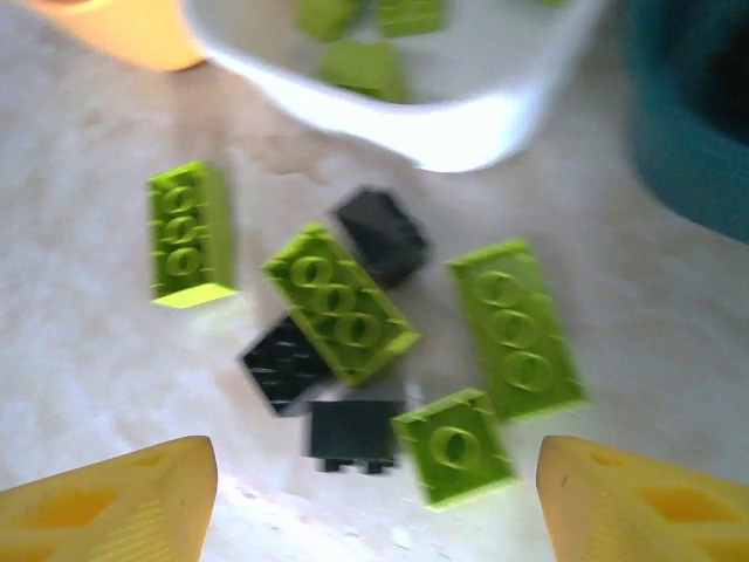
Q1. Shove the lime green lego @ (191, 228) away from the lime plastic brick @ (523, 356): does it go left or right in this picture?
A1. left

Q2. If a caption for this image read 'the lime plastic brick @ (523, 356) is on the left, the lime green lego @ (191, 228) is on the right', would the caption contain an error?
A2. yes

